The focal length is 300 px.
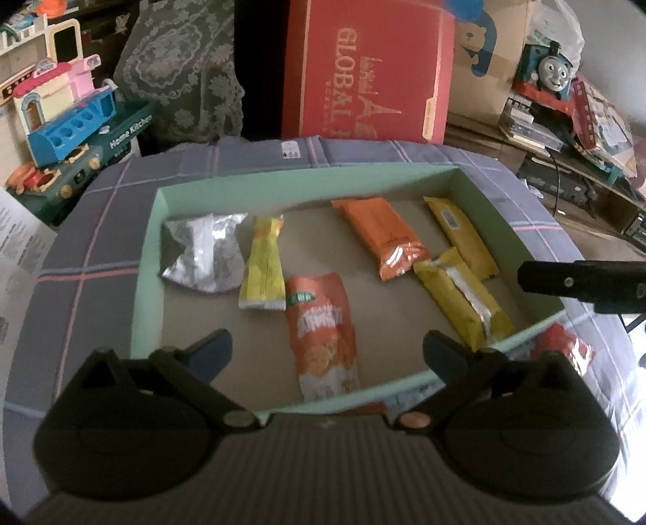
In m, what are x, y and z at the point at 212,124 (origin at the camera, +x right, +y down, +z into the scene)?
(-0.344, -0.411, 0.807)

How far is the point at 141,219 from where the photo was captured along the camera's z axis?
0.326m

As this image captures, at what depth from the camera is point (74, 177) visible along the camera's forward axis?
1.550ft

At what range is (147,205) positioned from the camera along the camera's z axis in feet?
1.125

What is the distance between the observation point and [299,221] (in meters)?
0.339

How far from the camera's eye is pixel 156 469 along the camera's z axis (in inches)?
1.55

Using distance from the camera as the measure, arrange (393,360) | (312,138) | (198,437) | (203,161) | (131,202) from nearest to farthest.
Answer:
(198,437) → (393,360) → (131,202) → (203,161) → (312,138)

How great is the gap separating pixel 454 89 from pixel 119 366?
770 millimetres

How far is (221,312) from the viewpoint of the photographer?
0.256 metres

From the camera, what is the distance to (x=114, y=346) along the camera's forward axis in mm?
219

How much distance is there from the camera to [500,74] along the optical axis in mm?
532

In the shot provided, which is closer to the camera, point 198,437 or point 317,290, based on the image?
point 198,437

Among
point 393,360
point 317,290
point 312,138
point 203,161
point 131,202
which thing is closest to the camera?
point 393,360

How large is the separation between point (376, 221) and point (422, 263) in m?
0.067

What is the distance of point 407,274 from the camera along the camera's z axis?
30.3cm

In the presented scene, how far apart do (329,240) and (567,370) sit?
0.274 m

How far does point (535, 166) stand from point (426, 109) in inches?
19.91

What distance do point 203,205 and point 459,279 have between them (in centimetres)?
27.9

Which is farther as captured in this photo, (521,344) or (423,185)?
(423,185)

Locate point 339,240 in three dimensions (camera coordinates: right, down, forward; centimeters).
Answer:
(1.5, -2.0, 32.5)

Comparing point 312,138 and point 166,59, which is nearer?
point 312,138

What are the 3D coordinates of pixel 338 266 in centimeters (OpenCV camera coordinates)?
(1.2, 0.7, 30.2)

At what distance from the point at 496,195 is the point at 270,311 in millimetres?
405
